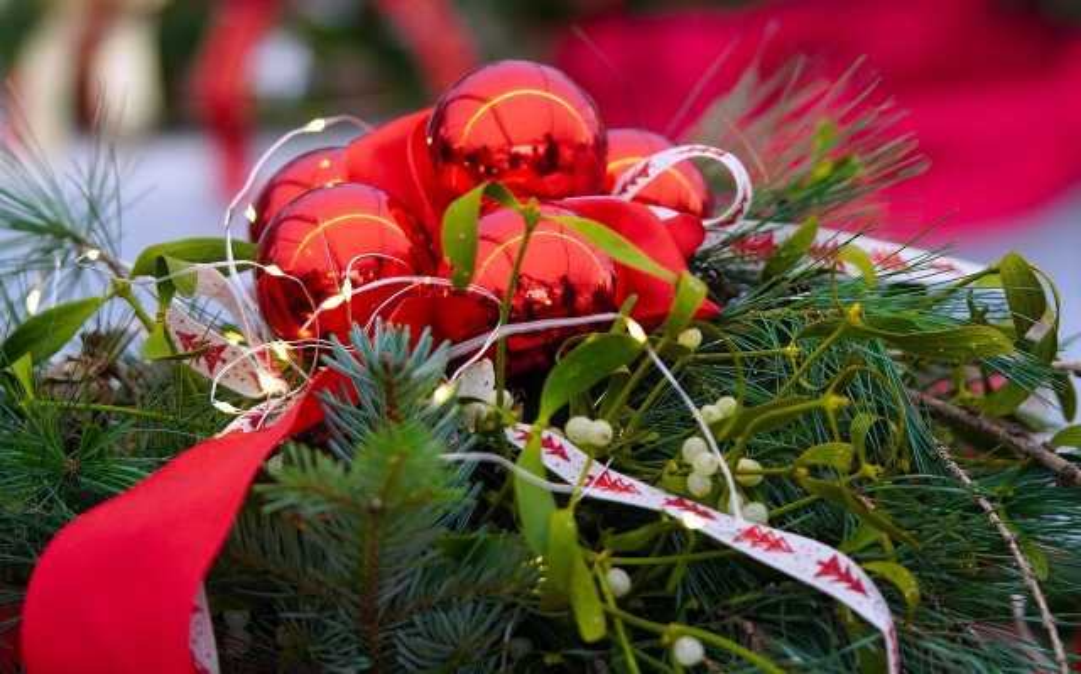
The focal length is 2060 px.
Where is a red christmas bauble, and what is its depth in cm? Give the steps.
Position in the image: (517, 132)
Edges: (429, 124), (605, 141)
Size in the image = √((605 − 429)² + (141 − 124)²) = 177 px
Real size ≈ 6.4 cm
Distance from the camera = focal length × real size / size in the image = 2060 × 6.4 / 177 = 74.5 cm
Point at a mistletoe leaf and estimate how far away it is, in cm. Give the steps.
Position in the image: (613, 245)
Edges: (546, 215), (674, 279)
Size in the image = √((674 − 546)² + (279 − 215)²) = 143 px
Real size ≈ 4.6 cm
Distance from the camera = focal length × real size / size in the image = 2060 × 4.6 / 143 = 66.3 cm
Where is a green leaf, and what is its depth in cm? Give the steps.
Position in the image: (945, 342)
Edges: (850, 333), (1012, 347)
Size in the image = √((1012 − 850)² + (347 − 333)²) = 163 px
Real size ≈ 5.4 cm
Distance from the camera = focal length × real size / size in the image = 2060 × 5.4 / 163 = 68.2 cm
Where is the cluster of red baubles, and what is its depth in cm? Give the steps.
Position in the image: (434, 169)
Edges: (259, 247), (701, 179)
Size in the image = √((701 − 259)² + (247 − 179)²) = 447 px
Real size ≈ 16.0 cm
Distance from the camera = focal length × real size / size in the image = 2060 × 16.0 / 447 = 73.7 cm
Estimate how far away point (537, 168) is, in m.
0.74
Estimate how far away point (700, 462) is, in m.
0.65
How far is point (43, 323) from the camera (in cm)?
73.2
